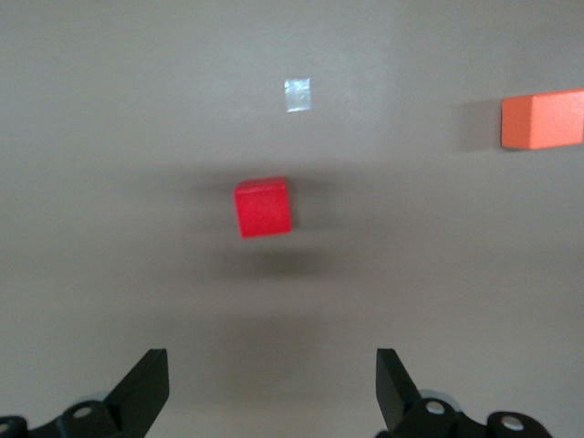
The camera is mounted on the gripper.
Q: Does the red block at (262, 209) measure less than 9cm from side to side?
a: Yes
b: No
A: a
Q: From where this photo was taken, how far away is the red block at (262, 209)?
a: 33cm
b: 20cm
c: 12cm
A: a
